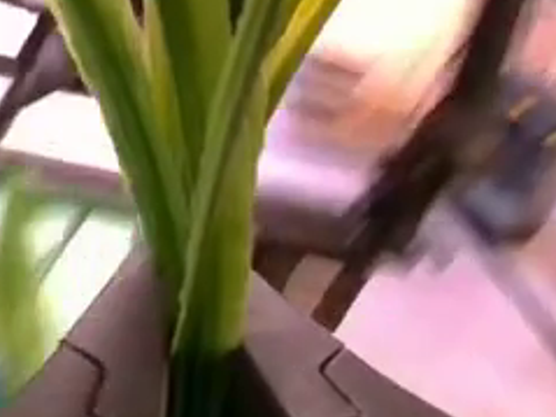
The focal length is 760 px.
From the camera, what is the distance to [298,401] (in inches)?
2.64

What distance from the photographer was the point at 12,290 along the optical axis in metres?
0.589

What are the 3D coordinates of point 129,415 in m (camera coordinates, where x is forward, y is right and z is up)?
(0.062, -0.012, -0.017)

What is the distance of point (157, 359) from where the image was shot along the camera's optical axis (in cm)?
7.3

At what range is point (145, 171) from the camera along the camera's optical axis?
8.8cm

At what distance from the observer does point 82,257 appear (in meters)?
0.664

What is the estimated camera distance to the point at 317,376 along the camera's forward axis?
2.86 inches

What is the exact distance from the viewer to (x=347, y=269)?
86.5 centimetres

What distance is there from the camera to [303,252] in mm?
830

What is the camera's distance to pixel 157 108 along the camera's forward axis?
0.087 meters

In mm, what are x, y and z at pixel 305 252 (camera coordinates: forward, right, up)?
(831, 24, -46)

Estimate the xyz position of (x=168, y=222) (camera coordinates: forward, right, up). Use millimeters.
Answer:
(90, -13, -2)
